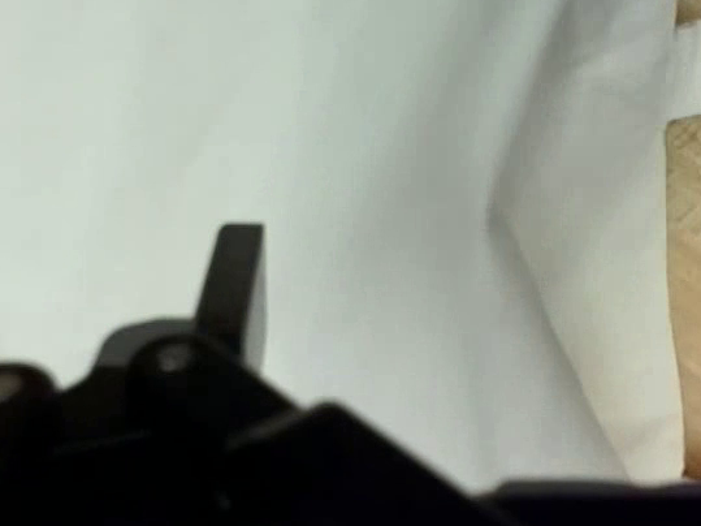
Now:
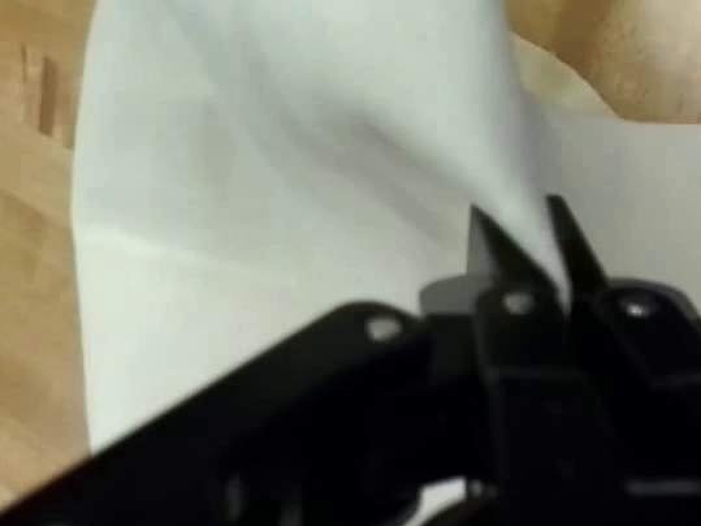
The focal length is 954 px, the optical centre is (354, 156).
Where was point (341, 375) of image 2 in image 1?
on the gripper
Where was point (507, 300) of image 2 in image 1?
on the gripper
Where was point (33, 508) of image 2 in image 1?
on the gripper
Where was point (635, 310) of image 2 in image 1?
on the gripper
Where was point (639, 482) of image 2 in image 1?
on the gripper
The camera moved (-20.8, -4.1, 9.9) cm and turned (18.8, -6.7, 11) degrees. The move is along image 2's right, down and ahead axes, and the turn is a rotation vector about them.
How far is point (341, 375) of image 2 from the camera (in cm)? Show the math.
In image 1: it moves with the camera, so can't triangulate
Depth: about 10.8 cm
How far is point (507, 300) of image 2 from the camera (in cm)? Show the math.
In image 1: it moves with the camera, so can't triangulate
Depth: about 12.7 cm
